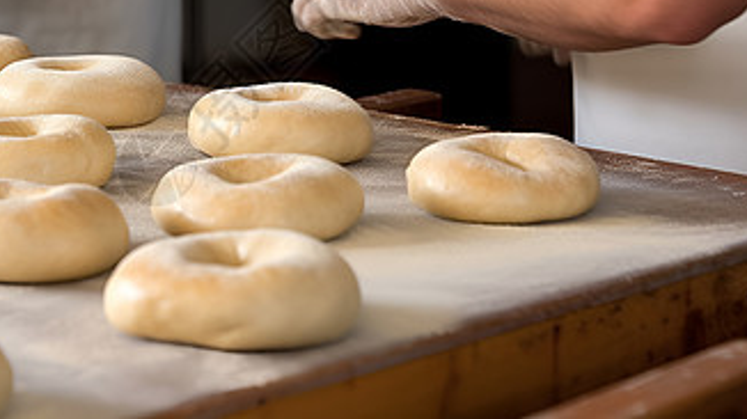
Input: Estimate the physical length of the raw bagel dough ring near [234, 291] from the picture. No need to be exact. Say it as you would aloud.
Output: twelve centimetres
Input: Estimate the camera's range to the raw bagel dough ring near [234, 291]. No need to be exact. Say it as you would aloud.
Output: one hundred two centimetres
